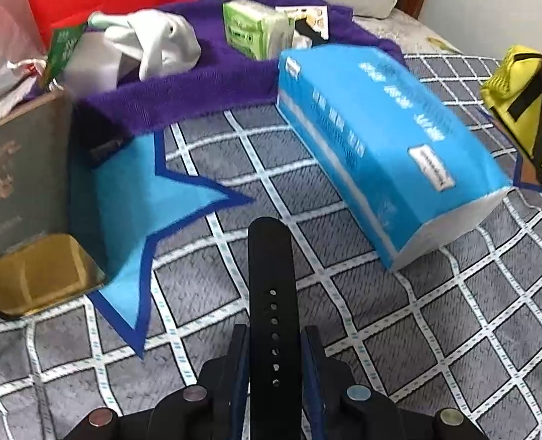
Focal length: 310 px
[INFO] camera range to the green tissue packet at (x=257, y=30): 234 mm
[INFO] line length the green tissue packet at (x=257, y=30) to the dark green tin at (x=18, y=188): 221 mm
[INFO] depth reading for the checked bedcover at (x=380, y=334): 146 mm
